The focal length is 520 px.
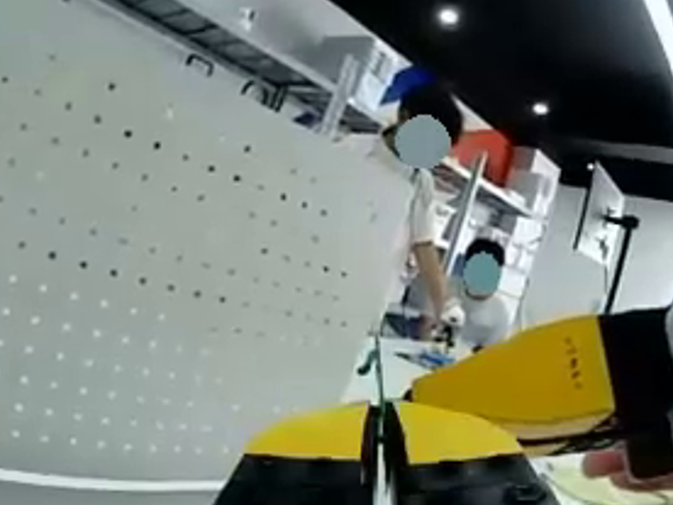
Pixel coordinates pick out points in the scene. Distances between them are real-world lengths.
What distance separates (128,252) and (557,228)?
5.565 metres

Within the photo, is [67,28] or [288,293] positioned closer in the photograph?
[67,28]

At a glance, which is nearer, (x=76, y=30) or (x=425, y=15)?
(x=76, y=30)

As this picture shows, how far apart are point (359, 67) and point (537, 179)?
2.638m

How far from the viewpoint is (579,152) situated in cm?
509.7

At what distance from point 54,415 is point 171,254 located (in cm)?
17.1

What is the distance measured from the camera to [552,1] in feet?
9.480

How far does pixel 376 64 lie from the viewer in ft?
9.782

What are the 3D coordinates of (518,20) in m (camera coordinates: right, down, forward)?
(1.298, -1.625, 3.244)

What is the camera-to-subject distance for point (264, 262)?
0.462m

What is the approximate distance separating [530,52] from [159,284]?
3.968 metres

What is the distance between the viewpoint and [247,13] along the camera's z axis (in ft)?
7.541

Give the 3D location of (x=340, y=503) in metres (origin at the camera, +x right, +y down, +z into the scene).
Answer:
(0.000, 0.041, 0.076)

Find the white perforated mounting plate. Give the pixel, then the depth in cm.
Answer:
(20, 225), 31.5 cm

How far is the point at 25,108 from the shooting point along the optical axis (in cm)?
29.6

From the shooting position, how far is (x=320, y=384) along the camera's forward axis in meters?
0.548

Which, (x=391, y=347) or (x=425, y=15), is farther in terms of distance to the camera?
(x=425, y=15)

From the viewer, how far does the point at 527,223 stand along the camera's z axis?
4.851 meters
